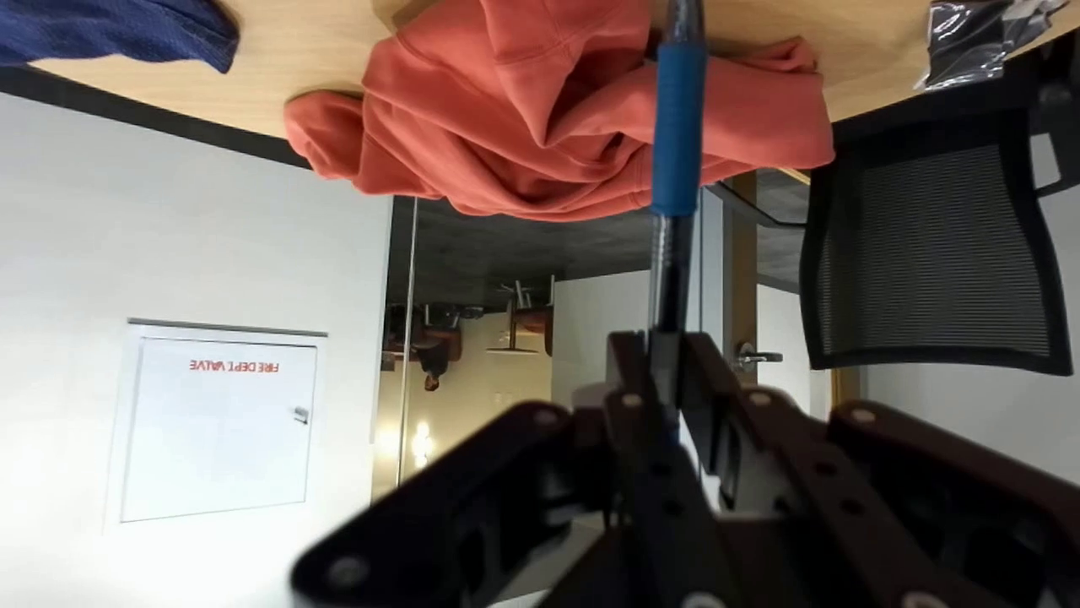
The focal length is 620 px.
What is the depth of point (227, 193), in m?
2.851
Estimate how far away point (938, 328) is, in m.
1.264
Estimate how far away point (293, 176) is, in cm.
305.6
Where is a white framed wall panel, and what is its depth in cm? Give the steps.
Location: (220, 438)
Edge pixels: (206, 514), (225, 326)
Size in the image = √((225 - 206)² + (514 - 326)²) = 189 px
True size ≈ 82.6 cm
Distance from the camera = focal length × true size / size in the image = 620 × 82.6 / 189 = 271.0 cm
